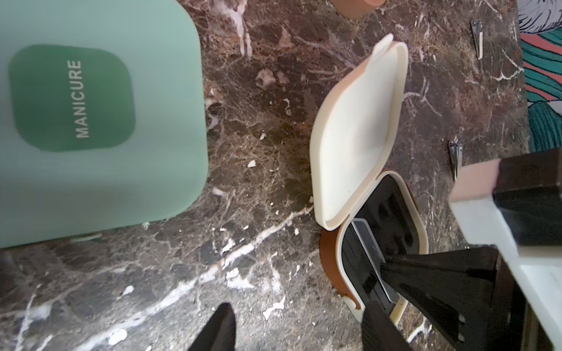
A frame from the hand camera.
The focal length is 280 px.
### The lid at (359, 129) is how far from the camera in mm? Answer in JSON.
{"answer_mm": 185}

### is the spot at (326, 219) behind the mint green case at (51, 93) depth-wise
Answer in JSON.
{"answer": true}

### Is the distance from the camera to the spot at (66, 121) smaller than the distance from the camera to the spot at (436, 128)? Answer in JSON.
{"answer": true}

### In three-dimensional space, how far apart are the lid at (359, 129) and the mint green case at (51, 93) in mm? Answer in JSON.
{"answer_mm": 159}

